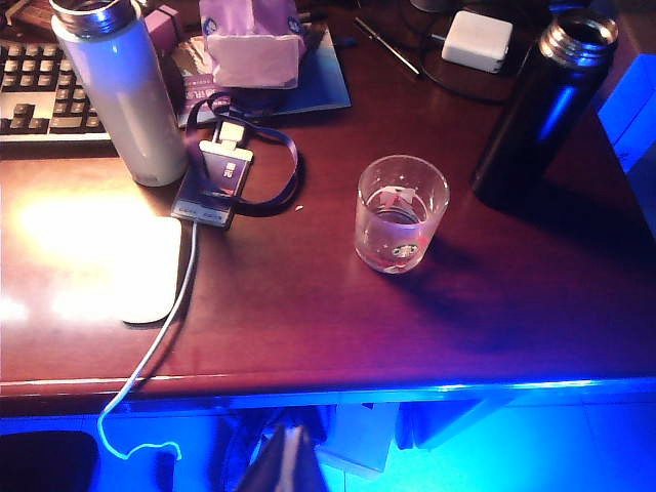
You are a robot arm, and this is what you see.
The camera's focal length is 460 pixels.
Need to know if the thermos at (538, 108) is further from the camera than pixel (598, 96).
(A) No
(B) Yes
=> A
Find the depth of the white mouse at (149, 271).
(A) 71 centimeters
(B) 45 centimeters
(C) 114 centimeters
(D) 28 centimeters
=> B
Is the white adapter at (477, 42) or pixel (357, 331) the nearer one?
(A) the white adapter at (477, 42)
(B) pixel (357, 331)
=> B
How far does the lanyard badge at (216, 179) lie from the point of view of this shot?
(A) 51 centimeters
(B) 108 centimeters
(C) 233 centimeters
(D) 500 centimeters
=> A
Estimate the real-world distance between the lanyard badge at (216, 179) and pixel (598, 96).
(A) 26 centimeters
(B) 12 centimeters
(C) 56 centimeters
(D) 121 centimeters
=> C
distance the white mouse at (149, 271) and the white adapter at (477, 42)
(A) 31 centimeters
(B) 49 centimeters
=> B
